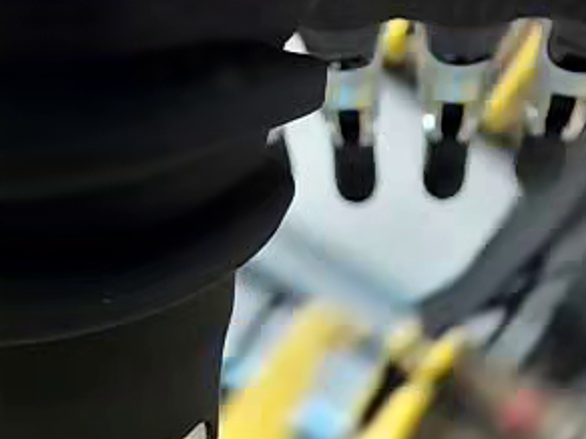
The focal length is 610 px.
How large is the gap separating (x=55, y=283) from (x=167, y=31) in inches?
0.92

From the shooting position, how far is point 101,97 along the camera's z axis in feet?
0.161

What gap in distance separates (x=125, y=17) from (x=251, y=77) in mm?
13

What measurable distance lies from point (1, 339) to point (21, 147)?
1.9 cm

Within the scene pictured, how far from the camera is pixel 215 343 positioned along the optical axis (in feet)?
0.239

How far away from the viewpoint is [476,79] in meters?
0.136

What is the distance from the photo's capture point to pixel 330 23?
0.103 m

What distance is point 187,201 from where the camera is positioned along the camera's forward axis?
60 millimetres

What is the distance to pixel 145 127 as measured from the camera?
5.1cm

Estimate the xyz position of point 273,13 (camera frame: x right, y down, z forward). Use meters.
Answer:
(-0.001, -0.019, 0.057)

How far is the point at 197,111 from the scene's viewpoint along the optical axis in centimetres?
5.3

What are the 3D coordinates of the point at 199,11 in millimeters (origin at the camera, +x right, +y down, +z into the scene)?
(-7, -17, 52)

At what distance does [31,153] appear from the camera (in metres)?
0.048

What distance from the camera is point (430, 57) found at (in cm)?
13.6

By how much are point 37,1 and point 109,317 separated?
2.7cm

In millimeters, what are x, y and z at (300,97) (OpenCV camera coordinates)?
(1, -12, 64)
